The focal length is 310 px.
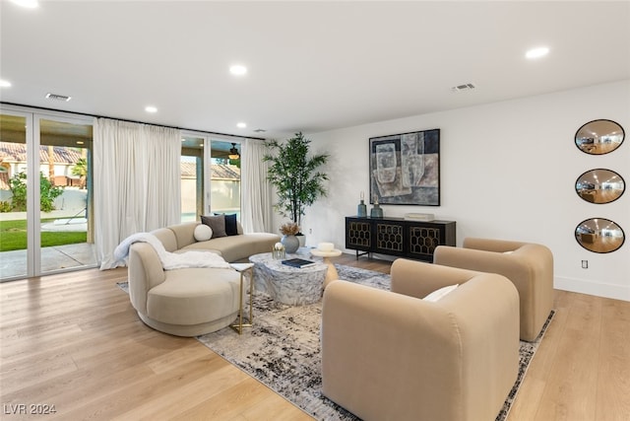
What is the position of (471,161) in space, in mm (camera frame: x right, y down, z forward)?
(2323, -733, 4652)

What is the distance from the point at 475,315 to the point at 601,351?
6.30ft

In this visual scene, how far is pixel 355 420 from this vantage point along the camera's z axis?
170 centimetres

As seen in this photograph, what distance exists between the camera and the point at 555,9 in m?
2.15

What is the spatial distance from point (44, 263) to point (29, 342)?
9.53 ft

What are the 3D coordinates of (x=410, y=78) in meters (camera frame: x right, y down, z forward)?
(1.06, -1.45, 3.44)

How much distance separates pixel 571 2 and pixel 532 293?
2100 mm

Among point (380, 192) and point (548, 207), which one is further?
point (380, 192)

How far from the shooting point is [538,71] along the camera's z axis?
3240 millimetres

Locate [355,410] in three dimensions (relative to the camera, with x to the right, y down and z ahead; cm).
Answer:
(22, 108, 168)

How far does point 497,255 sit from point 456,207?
2.27 metres

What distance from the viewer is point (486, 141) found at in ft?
14.7

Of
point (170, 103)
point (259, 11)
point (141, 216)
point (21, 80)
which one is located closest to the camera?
point (259, 11)

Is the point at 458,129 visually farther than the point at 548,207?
Yes

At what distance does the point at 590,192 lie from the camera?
12.3 ft

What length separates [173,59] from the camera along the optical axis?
9.57ft

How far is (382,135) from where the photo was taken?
18.2 feet

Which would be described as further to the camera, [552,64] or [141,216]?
[141,216]

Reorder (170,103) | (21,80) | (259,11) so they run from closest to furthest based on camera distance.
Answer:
(259,11)
(21,80)
(170,103)

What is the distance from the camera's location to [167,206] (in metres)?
5.74

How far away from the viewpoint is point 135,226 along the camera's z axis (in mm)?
5352

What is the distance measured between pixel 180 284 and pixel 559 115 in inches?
188

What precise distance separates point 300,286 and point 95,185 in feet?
12.7
